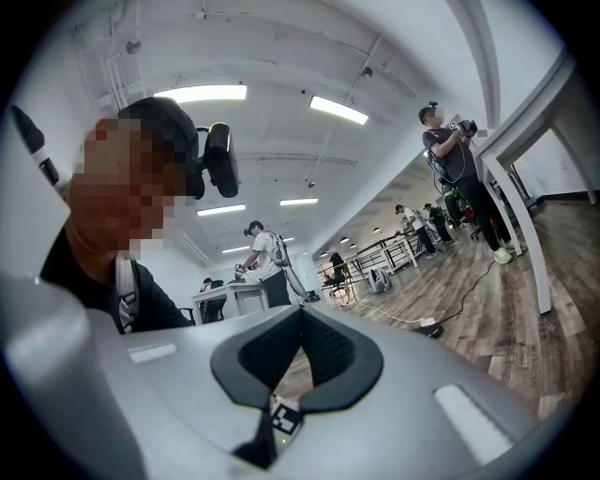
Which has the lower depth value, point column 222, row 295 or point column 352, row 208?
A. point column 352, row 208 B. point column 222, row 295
B. point column 222, row 295
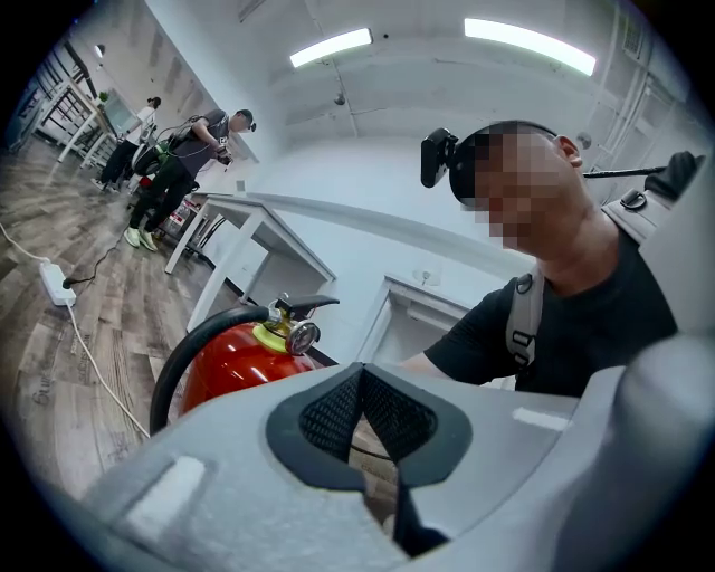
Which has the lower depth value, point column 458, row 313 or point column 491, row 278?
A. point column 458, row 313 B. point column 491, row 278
A. point column 458, row 313
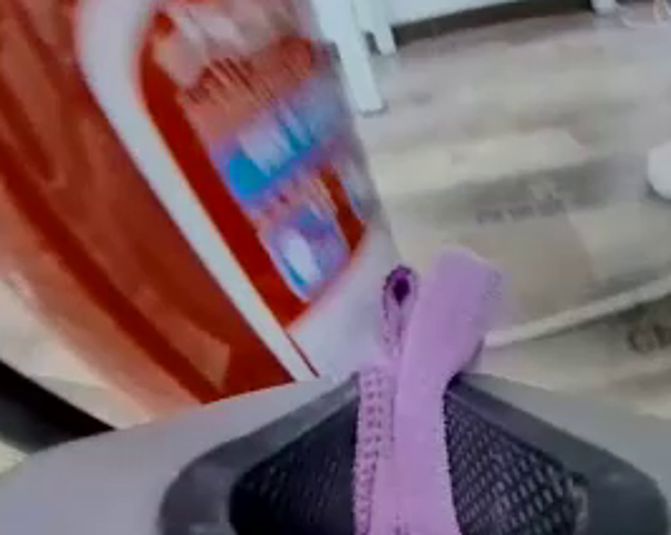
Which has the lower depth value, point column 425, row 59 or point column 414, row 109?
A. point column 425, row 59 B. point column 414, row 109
B. point column 414, row 109
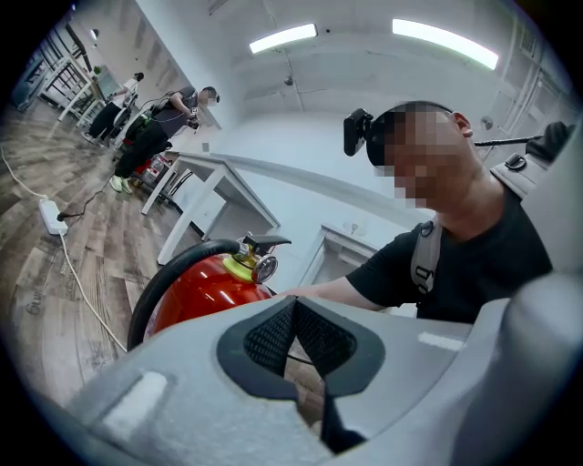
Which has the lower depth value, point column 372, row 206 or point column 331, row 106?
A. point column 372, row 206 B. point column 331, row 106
A. point column 372, row 206
